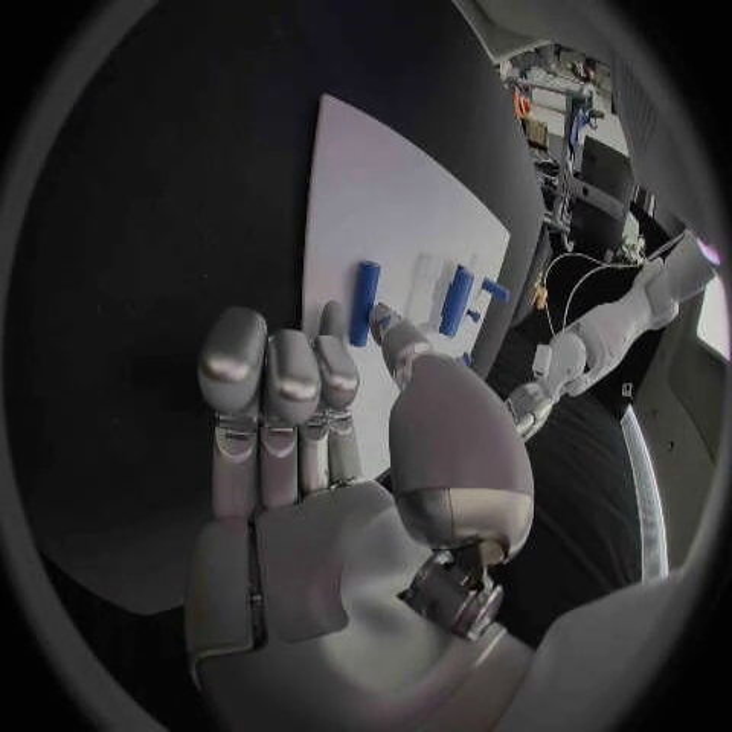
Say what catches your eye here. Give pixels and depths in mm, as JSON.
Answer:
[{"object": "rod", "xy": [366, 301], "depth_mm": 138}]

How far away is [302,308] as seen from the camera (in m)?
0.13

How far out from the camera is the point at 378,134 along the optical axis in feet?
0.32

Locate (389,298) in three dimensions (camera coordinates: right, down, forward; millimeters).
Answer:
(25, -45, 170)

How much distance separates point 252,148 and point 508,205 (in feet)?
1.22

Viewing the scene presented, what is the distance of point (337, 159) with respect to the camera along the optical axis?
0.309 feet

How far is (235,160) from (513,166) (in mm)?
370

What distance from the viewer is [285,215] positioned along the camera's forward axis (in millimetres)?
98

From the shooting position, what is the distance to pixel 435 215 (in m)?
0.16

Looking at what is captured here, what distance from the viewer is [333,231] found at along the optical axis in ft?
0.38

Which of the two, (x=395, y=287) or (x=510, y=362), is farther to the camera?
(x=510, y=362)

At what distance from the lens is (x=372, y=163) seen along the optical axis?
4.19 inches

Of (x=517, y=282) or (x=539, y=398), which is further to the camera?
(x=517, y=282)

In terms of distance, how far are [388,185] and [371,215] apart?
2.2cm

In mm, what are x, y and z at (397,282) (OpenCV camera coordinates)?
(32, -56, 168)

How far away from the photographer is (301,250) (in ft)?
0.37

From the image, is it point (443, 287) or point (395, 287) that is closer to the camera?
point (395, 287)

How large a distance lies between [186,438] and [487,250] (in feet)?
1.24
